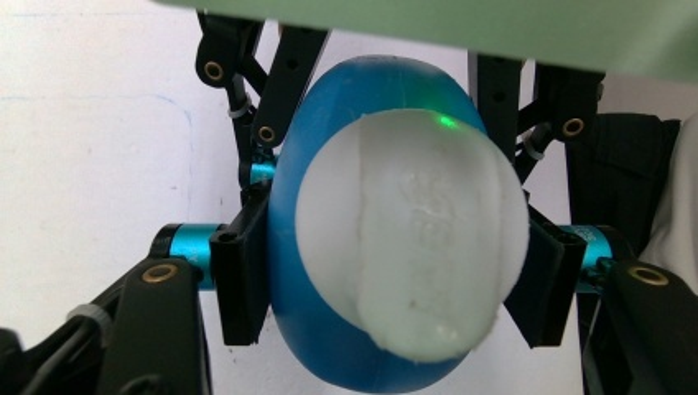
I'd like to know which is nearer the camera: the cap seen at (x=412, y=247) or the surface at (x=180, y=20).
(A) the surface at (x=180, y=20)
(B) the cap seen at (x=412, y=247)
(B)
I'd like to know which is nearer the camera: the surface at (x=578, y=379) or the surface at (x=662, y=176).
(A) the surface at (x=662, y=176)
(B) the surface at (x=578, y=379)
(B)
I'd like to know which is nearer the camera: the surface at (x=219, y=249) or the surface at (x=553, y=178).
(A) the surface at (x=553, y=178)
(B) the surface at (x=219, y=249)
(B)
If I drew a straight line from the cap seen at (x=412, y=247) to the surface at (x=50, y=53), how long would it be?
(A) 37.1 cm
(B) 25.6 cm
(A)
Guess how far the surface at (x=50, y=53) is from the lens.
(A) 8.5 cm
(B) 29.2 cm
(C) 15.8 cm
(D) 53.9 cm
(B)
